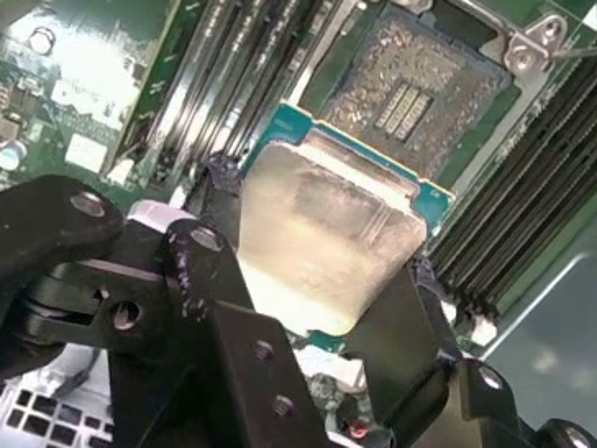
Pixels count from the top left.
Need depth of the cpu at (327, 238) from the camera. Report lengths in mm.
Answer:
The cpu at (327, 238) appears at a camera distance of 146 mm.
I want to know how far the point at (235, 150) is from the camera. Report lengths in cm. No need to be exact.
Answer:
Measured from the camera, the point at (235, 150) is 24 cm away.
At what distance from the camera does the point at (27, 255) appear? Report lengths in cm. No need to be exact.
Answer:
The point at (27, 255) is at a depth of 9 cm.
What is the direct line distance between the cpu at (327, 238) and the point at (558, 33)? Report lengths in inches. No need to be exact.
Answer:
Straight-line distance, the cpu at (327, 238) to the point at (558, 33): 5 in.
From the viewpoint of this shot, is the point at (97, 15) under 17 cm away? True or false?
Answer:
False.
